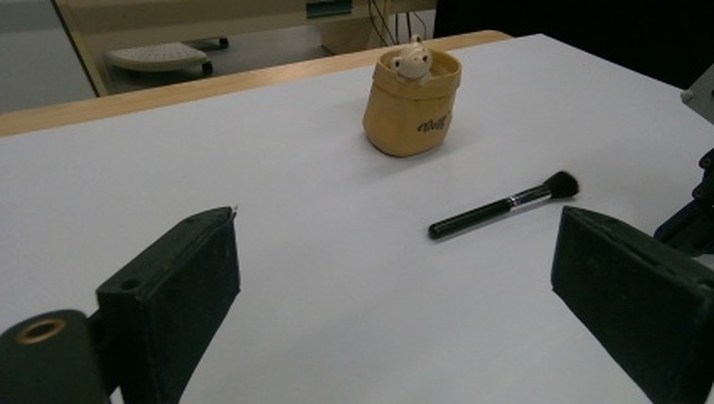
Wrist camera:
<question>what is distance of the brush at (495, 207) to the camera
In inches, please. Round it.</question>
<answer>approximately 11 inches</answer>
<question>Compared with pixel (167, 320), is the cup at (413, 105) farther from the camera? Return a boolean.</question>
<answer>true</answer>
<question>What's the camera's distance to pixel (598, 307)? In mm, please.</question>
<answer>approximately 80 millimeters</answer>
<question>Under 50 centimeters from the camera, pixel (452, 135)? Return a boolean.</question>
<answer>true</answer>
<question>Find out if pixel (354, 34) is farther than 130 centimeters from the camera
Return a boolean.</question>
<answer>true</answer>
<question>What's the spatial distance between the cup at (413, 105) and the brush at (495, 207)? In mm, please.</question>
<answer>approximately 109 millimeters</answer>
